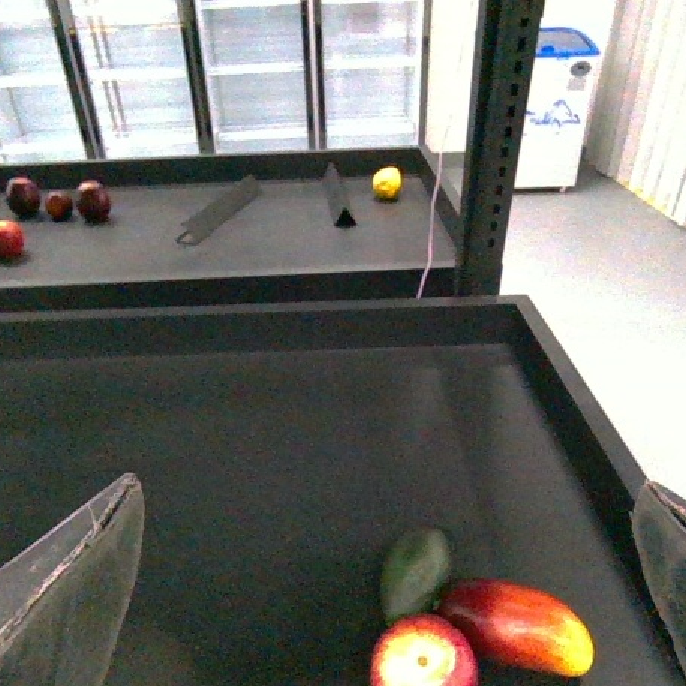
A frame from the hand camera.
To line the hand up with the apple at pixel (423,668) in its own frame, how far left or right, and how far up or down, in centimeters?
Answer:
5.1 cm to the right / 32.6 cm down.
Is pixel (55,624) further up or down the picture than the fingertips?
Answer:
Down.
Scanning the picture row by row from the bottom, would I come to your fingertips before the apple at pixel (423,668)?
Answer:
No.
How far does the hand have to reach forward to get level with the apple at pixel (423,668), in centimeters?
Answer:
Approx. 18.1 cm.
